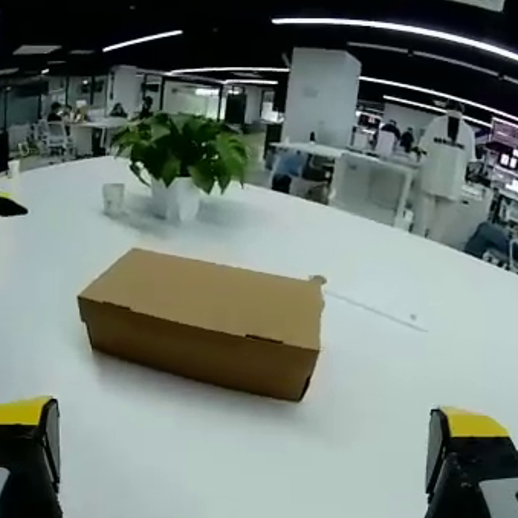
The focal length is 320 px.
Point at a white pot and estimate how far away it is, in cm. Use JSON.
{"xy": [178, 200], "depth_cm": 85.9}
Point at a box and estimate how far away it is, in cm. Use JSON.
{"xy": [222, 324], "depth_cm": 34.9}
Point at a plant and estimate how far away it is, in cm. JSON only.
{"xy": [168, 147], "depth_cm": 75.6}
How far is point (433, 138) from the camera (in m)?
2.326
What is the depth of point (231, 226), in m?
0.888
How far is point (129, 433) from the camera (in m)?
0.295
